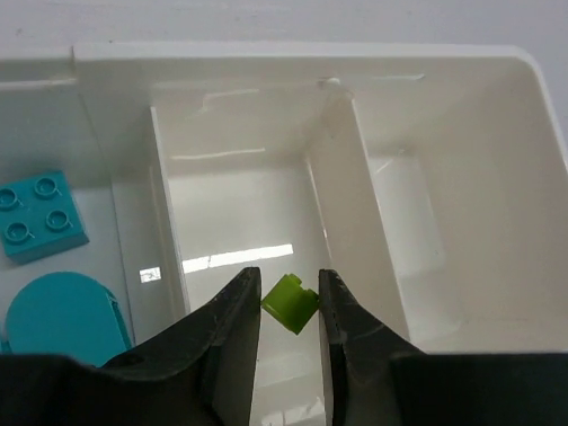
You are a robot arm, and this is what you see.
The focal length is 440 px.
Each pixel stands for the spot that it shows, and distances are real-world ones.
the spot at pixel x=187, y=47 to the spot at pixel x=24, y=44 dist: 13.3 cm
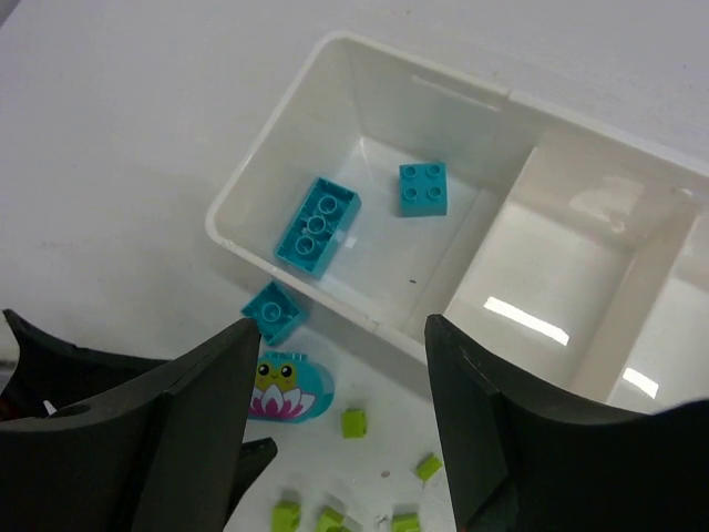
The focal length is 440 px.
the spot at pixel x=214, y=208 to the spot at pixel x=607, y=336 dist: 23.2 cm
